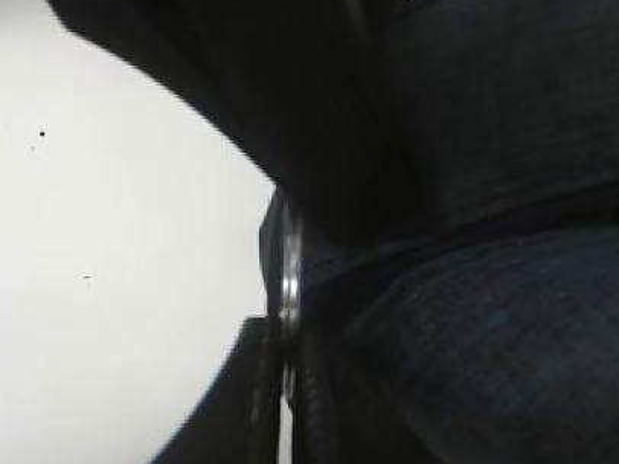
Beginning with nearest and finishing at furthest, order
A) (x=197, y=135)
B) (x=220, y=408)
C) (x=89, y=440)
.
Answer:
(x=220, y=408)
(x=89, y=440)
(x=197, y=135)

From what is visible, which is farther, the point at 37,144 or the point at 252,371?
the point at 37,144

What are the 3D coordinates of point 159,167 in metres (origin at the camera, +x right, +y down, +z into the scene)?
(-0.076, -0.033, 0.376)

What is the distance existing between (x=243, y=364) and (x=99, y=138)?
1.029ft

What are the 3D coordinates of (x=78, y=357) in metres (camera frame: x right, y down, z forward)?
(-0.100, 0.054, 0.324)

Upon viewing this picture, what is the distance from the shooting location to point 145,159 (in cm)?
37.9

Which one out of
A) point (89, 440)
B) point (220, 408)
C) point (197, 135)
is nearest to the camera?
point (220, 408)

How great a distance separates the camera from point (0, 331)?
333 mm

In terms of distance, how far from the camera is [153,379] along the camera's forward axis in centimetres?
31.7

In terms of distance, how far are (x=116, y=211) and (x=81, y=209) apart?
18mm

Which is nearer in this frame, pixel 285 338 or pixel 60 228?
pixel 285 338

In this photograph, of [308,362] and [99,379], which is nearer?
[308,362]

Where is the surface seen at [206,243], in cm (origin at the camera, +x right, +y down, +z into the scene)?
(-4.8, 0.5, 35.1)

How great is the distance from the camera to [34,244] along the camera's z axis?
356 mm

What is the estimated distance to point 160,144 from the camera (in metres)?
0.384

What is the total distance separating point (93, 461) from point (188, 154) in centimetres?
15.4

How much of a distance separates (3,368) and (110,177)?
10.5cm

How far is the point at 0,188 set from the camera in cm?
37.4

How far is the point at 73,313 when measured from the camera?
335 mm

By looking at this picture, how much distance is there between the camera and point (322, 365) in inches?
3.89

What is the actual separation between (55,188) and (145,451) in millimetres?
144

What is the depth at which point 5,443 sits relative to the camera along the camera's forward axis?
12.06 inches

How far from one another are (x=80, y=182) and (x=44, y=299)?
0.065 meters
